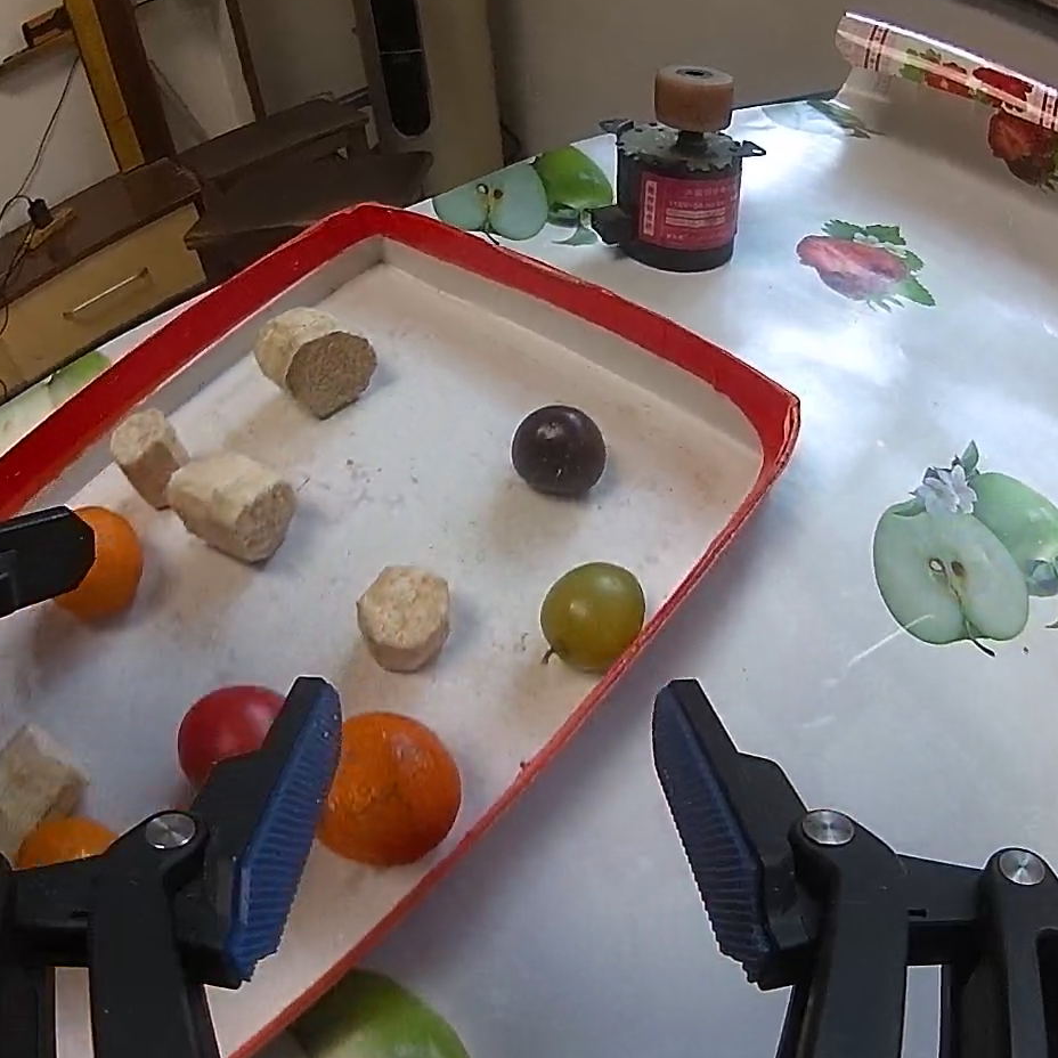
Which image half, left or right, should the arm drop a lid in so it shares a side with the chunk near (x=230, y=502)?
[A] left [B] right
A
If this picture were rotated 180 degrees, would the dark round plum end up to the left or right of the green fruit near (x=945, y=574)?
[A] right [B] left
A
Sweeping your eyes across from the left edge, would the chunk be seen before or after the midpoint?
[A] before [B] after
A
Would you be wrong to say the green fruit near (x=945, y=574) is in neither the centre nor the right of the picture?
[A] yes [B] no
A
